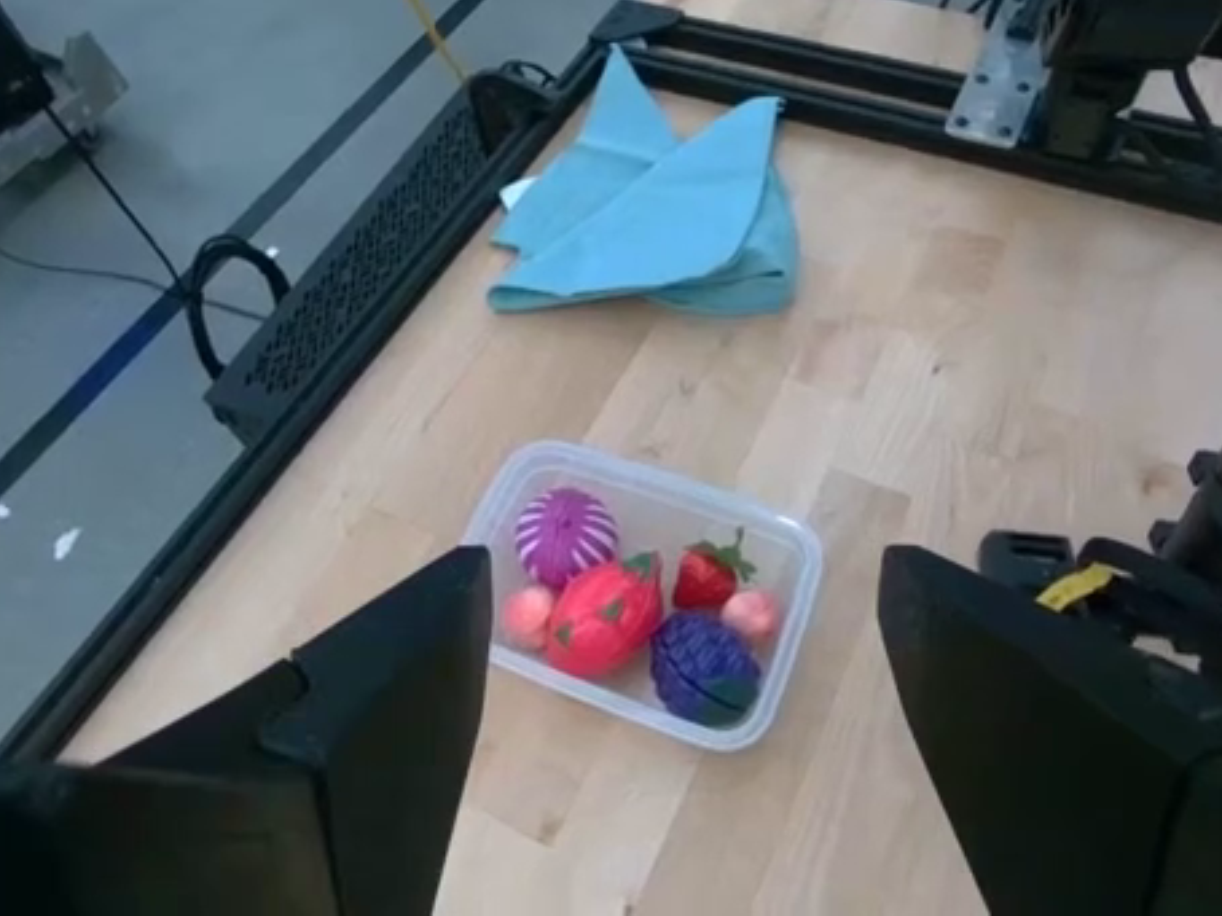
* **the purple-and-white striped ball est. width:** 2.0 in
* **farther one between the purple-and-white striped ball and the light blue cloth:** The light blue cloth
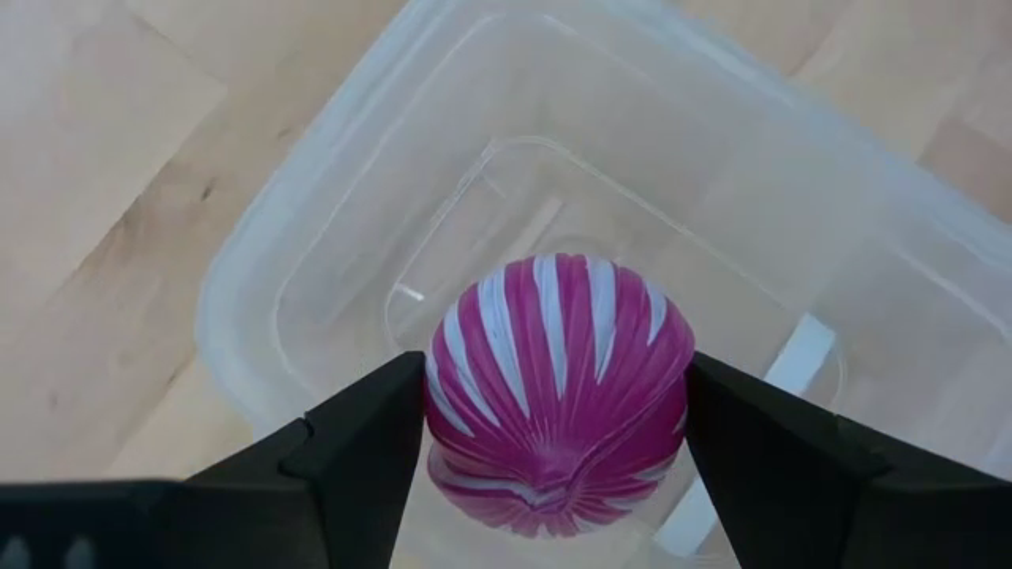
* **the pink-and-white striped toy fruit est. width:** 1.9 in
